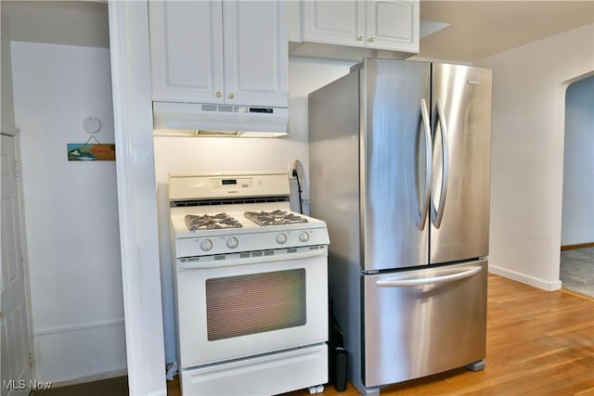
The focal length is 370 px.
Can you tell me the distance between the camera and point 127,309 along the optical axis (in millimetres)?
1958

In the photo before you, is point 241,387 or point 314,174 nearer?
point 241,387

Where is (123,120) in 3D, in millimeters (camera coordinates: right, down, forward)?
(-863, -389, 1864)

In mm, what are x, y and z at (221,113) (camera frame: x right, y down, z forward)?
(-413, -462, 2045)

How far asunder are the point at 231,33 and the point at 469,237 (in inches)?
69.8

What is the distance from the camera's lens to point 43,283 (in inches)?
97.5

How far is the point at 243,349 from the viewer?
6.33ft

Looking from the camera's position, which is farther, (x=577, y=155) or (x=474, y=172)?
(x=577, y=155)

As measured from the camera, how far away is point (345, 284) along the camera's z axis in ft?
7.35

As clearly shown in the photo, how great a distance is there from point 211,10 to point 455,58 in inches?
125

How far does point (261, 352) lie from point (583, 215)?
18.0 ft

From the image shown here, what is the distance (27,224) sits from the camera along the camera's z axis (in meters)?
2.42

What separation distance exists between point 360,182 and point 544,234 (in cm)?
272

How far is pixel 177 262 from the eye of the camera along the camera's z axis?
179 cm

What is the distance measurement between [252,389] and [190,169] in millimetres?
1396

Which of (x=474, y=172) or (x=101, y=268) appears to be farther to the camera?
(x=101, y=268)

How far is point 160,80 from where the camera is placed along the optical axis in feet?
6.27

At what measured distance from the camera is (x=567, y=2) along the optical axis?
8.96 feet

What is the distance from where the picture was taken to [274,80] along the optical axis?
6.96 ft

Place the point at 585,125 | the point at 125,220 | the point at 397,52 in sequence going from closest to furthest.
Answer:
the point at 125,220 < the point at 397,52 < the point at 585,125

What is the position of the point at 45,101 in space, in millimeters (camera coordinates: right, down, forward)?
(-1625, -625, 2422)

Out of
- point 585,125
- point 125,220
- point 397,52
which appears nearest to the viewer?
point 125,220

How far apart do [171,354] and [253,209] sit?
1119 mm
